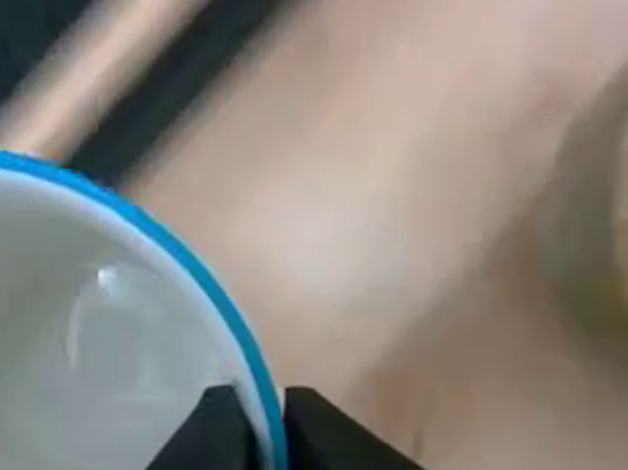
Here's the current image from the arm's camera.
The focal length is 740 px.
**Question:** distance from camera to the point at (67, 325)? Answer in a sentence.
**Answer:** I'd say 5.4 inches.

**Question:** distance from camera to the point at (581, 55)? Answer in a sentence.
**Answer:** I'd say 10.4 inches.

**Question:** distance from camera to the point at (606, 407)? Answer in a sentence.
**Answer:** I'd say 9.6 inches.

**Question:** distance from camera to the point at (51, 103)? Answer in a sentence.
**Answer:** I'd say 10.8 inches.

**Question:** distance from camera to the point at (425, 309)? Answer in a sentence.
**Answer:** I'd say 9.9 inches.

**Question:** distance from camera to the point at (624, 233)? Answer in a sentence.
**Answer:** I'd say 5.1 inches.

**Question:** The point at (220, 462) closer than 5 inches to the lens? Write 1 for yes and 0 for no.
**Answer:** 1

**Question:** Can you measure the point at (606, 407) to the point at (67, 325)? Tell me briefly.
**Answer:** About 7.0 inches, straight-line.

